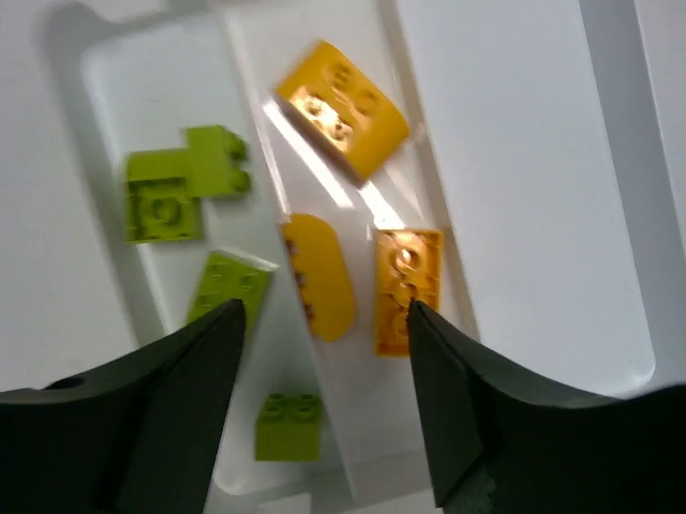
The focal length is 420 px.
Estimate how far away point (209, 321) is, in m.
0.118
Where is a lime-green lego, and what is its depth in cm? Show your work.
Location: (289, 420)
Edges: (255, 427), (319, 427)
Apparent span = 319 - 255 = 64 px
Actual span: about 3.2 cm
Depth = focal length * actual span / apparent span = 420 * 3.2 / 64 = 21.0 cm
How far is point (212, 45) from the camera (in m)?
0.222
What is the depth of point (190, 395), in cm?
9.8
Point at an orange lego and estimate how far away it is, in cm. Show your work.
Location: (408, 254)
Edges: (377, 292), (439, 293)
Apparent span = sqrt((439 - 377)^2 + (293 - 292)^2) = 62 px
Actual span: about 3.1 cm
Depth = focal length * actual span / apparent span = 420 * 3.1 / 62 = 21.0 cm
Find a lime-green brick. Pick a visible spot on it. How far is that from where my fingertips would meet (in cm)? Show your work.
Where the fingertips would meet: pixel (325, 310), depth: about 14.9 cm
Lime-green brick: pixel (227, 278), depth: about 21.3 cm
Forward = object depth - fingertip depth = 21.3 - 14.9 = 6.4 cm
Right of the fingertips: about -5.2 cm
Down from the fingertips: about -0.9 cm
Distance = sqrt(forward^2 + right^2 + down^2) = sqrt(6.4^2 + (-5.2)^2 + (-0.9)^2) = 8.3 cm
